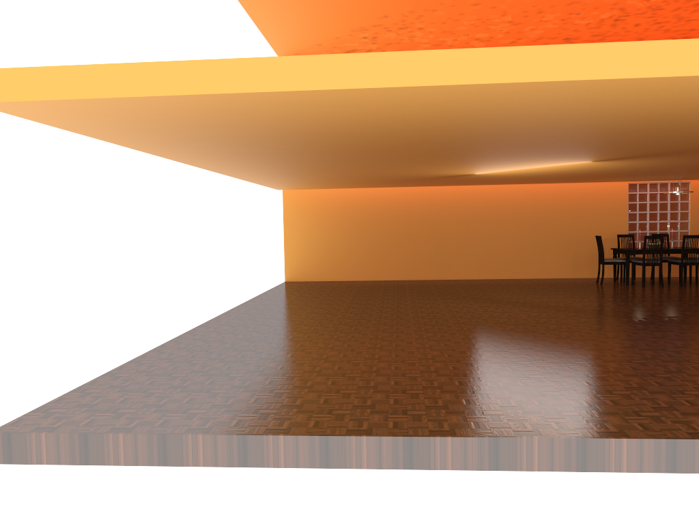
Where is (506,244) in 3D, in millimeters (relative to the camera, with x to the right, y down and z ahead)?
(2904, -321, 11171)

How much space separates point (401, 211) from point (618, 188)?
154 inches

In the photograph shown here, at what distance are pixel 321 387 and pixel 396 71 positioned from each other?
207 cm

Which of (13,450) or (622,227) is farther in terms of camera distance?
(622,227)

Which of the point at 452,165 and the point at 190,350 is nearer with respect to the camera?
the point at 190,350

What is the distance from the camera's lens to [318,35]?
999cm

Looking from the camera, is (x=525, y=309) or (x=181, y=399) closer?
(x=181, y=399)

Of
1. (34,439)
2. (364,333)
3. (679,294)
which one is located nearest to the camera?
(34,439)

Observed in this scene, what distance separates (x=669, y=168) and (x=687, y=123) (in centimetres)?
422

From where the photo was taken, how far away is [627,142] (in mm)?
5199

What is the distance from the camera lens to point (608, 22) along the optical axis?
965 centimetres

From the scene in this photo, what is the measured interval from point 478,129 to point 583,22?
21.9 feet

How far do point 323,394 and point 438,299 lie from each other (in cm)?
477

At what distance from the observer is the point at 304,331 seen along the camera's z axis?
6.08 m

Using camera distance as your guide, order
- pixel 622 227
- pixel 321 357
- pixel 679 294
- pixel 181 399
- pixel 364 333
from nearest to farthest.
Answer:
pixel 181 399 → pixel 321 357 → pixel 364 333 → pixel 679 294 → pixel 622 227

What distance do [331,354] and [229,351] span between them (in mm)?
897

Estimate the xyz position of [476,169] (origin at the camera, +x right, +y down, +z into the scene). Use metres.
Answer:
(1.57, -1.15, 7.53)

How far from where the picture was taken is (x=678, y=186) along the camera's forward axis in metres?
9.80

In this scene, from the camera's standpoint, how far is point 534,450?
2962 millimetres

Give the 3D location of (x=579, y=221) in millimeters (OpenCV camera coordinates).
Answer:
(4202, -741, 11040)

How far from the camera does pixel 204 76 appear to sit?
298 centimetres

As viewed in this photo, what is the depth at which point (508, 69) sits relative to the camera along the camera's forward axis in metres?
2.86

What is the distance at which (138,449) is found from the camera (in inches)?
123
